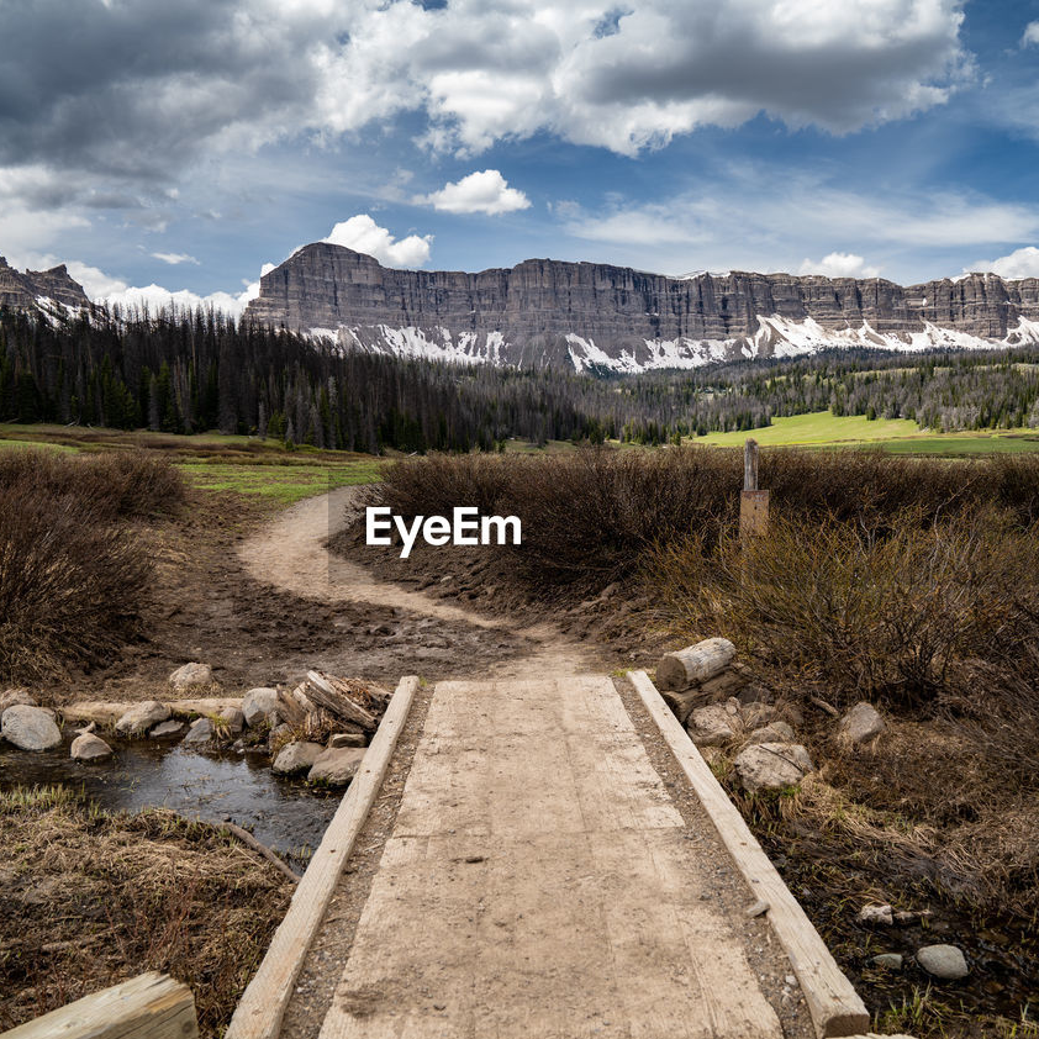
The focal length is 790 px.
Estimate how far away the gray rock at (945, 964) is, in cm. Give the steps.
Opposite edges: (917, 962), (967, 962)
Physical size ≈ 25.3 cm
Size in the image = 967 - 917 = 50 px
Depth = focal length * physical size / size in the image = 790 * 25.3 / 50 = 399.7 cm
